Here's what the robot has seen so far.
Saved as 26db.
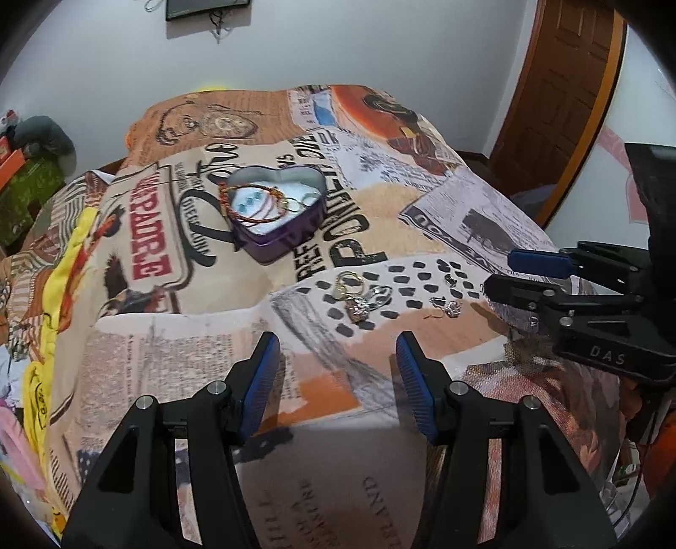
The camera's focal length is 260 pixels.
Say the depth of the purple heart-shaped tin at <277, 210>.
0.220 m
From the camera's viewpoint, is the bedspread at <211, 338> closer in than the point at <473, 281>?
yes
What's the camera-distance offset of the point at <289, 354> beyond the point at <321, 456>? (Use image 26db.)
0.045 m
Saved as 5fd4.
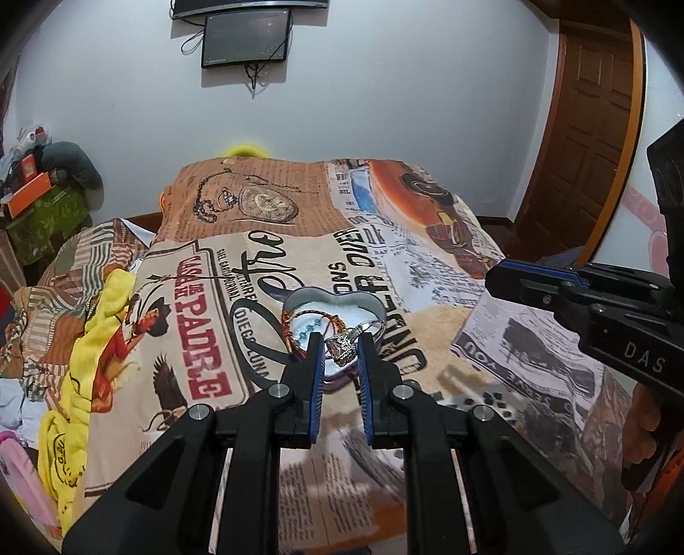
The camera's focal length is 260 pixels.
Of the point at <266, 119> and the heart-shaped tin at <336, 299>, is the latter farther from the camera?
no
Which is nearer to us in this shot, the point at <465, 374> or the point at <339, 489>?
the point at <339, 489>
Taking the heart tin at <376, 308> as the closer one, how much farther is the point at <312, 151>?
1.015 m
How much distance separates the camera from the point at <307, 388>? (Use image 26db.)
0.122 m
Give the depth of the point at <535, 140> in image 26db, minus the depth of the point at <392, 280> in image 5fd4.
0.961 m
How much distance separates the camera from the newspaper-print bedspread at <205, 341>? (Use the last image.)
0.230 m
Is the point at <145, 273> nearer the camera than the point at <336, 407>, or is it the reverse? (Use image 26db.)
the point at <336, 407>
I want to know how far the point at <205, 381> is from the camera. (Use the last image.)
0.201 m
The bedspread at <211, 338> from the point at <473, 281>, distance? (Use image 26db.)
0.202 m
